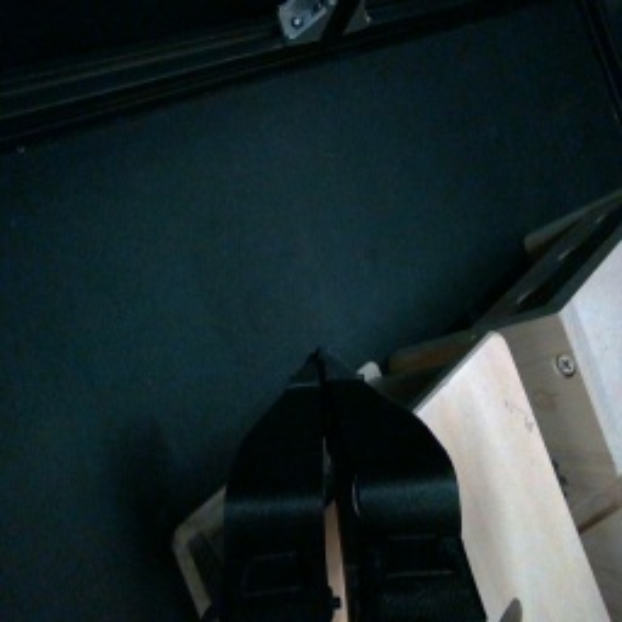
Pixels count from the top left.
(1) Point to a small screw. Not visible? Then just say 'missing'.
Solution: (564, 365)
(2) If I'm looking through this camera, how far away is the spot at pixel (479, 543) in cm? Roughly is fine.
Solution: about 15 cm
